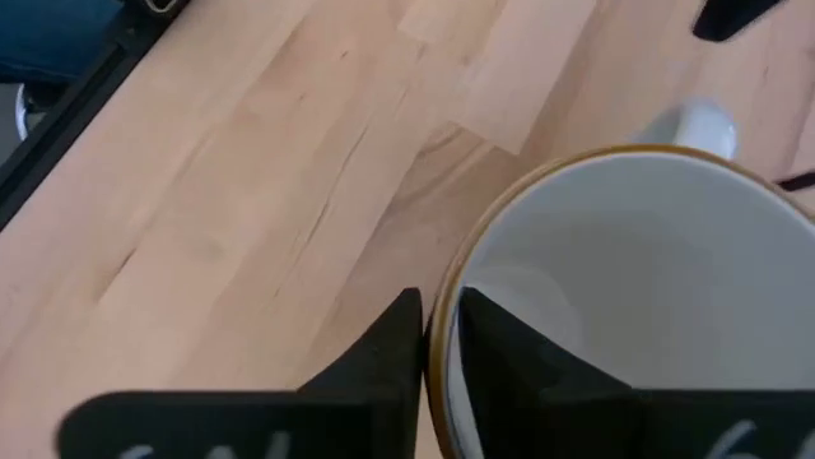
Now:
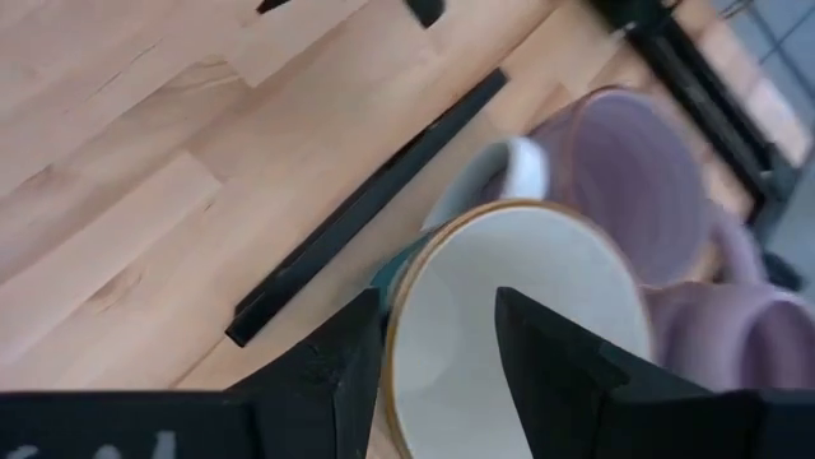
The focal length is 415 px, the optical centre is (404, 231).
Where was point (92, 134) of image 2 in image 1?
[329, 314]
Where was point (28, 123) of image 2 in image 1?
[240, 329]
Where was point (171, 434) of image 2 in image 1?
on the gripper
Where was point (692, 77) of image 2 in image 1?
out of view
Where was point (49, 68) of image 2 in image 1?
[240, 229]
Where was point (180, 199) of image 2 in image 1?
hidden
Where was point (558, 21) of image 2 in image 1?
out of view
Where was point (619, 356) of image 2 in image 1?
on the gripper
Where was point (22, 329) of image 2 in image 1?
out of view
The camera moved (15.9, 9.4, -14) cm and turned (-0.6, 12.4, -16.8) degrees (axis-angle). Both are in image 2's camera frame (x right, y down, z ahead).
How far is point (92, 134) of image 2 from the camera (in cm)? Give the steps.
Same point in image 1: (329, 314)
Lens distortion: small
Corrected for the turn = (329, 314) rotated by (0.6, -12.4, 16.8) degrees = (210, 275)
Parallax in y = 275 − 134 = 141 px
Pixels from centre = 275 − 231 = 44 px
Depth = (focal length × move down − pixels from centre × move ahead) ÷ parallax = (415 × 9.4 − 44 × (-14)) ÷ 141 = (3901 − (-616)) ÷ 141 = 4517 ÷ 141 = 32.0 cm
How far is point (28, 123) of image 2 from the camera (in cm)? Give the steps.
Same point in image 1: (240, 329)
Lens distortion: small
Corrected for the turn = (240, 329) rotated by (0.6, -12.4, 16.8) degrees = (101, 264)
Parallax in y = 264 − 123 = 141 px
Pixels from centre = 264 − 231 = 33 px
Depth = (focal length × move down − pixels from centre × move ahead) ÷ parallax = (415 × 9.4 − 33 × (-14)) ÷ 141 = (3901 − (-462)) ÷ 141 = 4363 ÷ 141 = 30.9 cm
